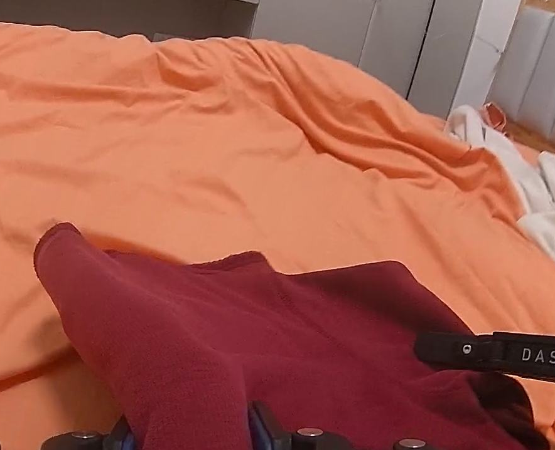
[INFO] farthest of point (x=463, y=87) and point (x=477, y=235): point (x=463, y=87)
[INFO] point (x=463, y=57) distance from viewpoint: 2.03 metres
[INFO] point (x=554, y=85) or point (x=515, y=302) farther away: point (x=554, y=85)
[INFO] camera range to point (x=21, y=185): 0.42 metres
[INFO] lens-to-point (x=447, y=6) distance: 1.89 metres
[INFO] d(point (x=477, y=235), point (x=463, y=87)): 1.75 metres
